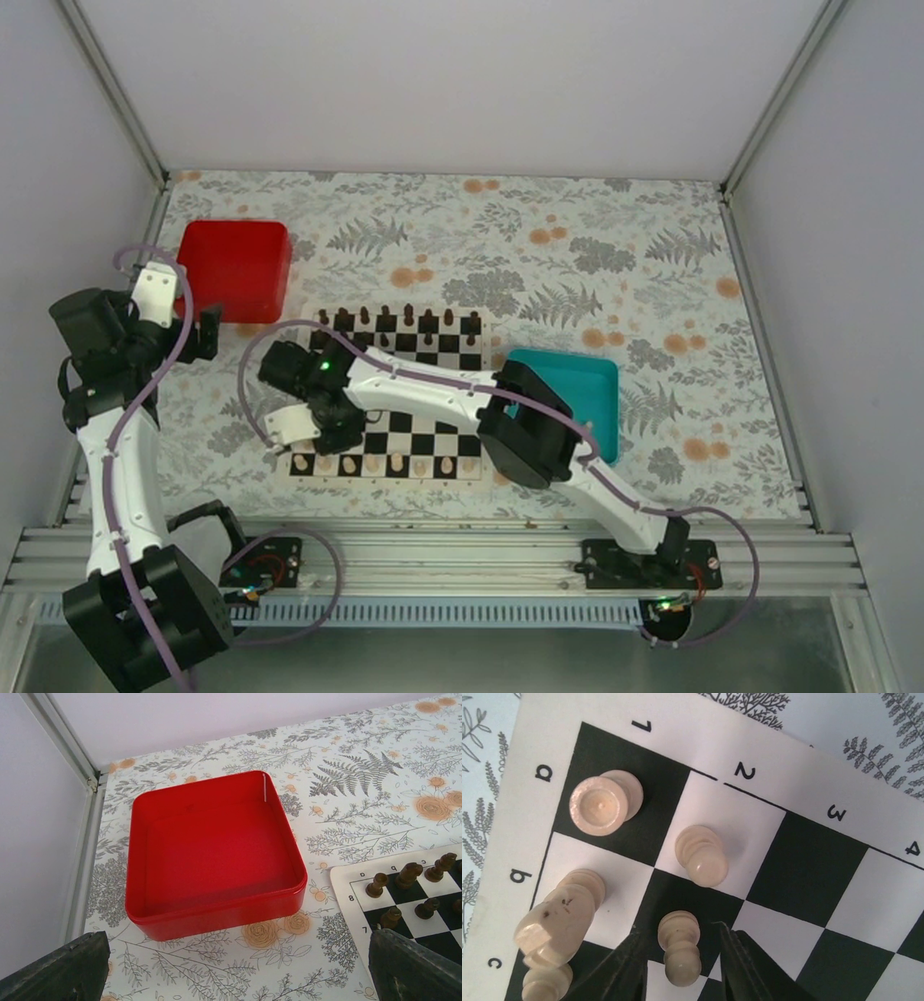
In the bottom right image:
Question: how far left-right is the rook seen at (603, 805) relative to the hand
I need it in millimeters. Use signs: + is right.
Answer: -21

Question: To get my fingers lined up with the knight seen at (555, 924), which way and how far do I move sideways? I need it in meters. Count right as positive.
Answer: -0.033

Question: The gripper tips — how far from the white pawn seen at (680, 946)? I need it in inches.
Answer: 0.4

